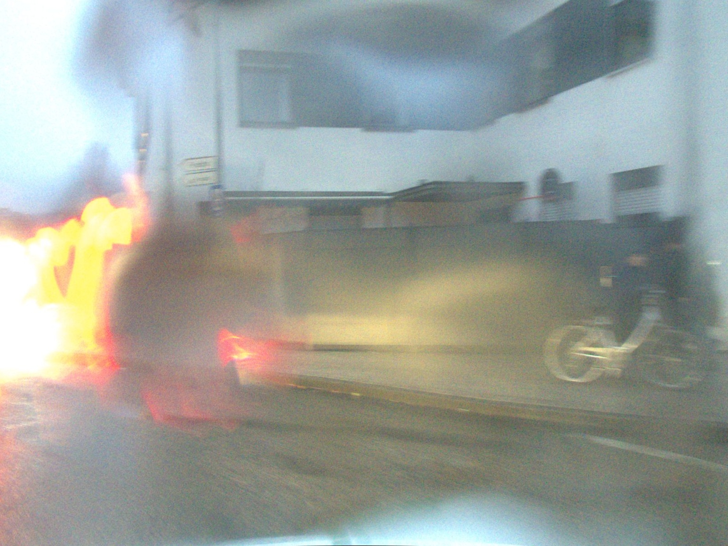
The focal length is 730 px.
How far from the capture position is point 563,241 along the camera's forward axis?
37.8 feet

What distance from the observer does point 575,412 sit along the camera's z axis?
7.64 meters

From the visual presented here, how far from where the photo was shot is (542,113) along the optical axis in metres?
15.6

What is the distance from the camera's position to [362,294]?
40.1ft

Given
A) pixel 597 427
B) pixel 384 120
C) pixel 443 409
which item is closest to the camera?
pixel 597 427

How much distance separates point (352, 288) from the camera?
12307mm

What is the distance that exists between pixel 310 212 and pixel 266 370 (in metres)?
7.62

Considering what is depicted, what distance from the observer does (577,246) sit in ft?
37.7

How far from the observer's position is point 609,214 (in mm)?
13564

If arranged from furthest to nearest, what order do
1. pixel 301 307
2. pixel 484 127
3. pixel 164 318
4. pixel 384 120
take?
pixel 384 120
pixel 484 127
pixel 164 318
pixel 301 307

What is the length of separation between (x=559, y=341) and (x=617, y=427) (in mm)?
2040

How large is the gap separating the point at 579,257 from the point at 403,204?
24.6 feet

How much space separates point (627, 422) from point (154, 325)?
1177cm

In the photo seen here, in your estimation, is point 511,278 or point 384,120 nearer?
point 511,278

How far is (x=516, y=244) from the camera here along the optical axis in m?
11.6

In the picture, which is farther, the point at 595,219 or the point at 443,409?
the point at 595,219

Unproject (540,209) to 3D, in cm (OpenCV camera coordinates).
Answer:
(380, -130, 1584)

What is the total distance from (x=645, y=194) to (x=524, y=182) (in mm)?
3854

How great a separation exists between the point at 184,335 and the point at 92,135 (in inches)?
842

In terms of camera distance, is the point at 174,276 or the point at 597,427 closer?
the point at 597,427

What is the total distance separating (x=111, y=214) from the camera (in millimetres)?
34874

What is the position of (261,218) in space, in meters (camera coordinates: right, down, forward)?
(-2.42, -1.23, 17.34)

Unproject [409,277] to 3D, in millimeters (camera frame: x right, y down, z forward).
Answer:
(751, 74, 12101)
